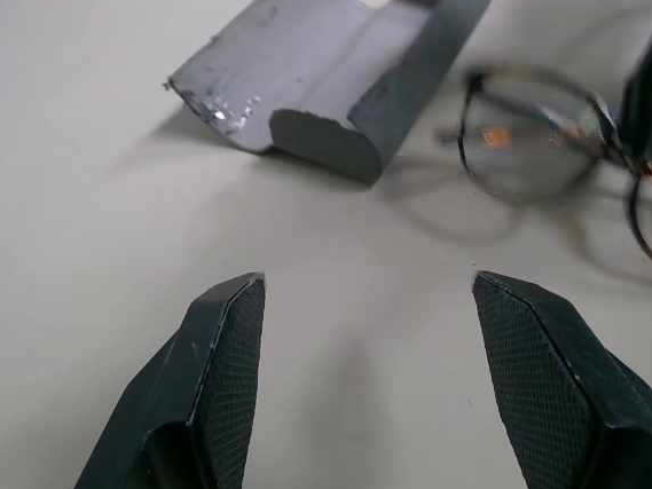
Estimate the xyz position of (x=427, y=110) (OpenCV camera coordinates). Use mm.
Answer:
(54, -71, 240)

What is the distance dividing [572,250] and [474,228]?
3.8cm

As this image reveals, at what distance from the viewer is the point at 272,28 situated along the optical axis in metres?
0.266

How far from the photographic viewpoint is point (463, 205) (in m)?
0.199

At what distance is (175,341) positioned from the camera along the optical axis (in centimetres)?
7.0

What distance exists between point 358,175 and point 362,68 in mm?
91

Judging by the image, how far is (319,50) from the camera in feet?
0.925

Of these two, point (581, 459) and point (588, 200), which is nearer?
point (581, 459)

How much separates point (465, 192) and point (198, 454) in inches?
6.73

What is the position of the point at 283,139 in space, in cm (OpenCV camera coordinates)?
(-2.0, -5.2, 22.4)

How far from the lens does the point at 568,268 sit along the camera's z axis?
17.2cm

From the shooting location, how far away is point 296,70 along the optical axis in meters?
0.271

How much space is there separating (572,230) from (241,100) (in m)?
0.182

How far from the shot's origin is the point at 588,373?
64 mm

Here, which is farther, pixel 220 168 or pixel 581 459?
pixel 220 168

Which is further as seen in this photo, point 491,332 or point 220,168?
point 220,168

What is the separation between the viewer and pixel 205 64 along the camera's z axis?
0.799ft
